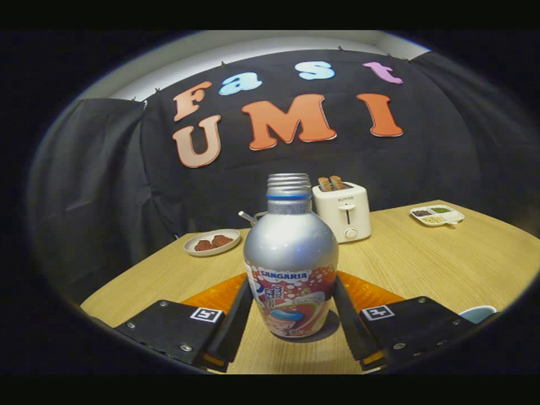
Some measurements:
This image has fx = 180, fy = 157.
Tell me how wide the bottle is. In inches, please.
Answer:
That'd be about 2in.
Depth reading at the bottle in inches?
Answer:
Estimated at 4in.
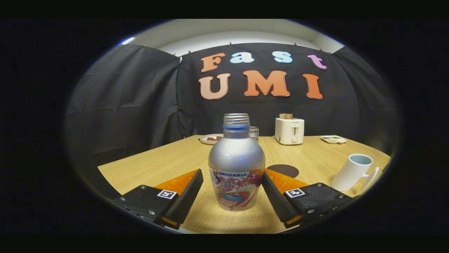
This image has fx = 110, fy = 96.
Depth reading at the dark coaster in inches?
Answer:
Estimated at 10in.
